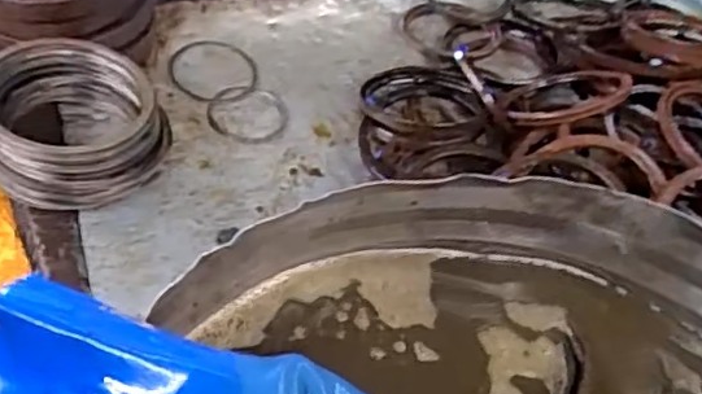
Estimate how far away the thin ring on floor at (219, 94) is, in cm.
114.0
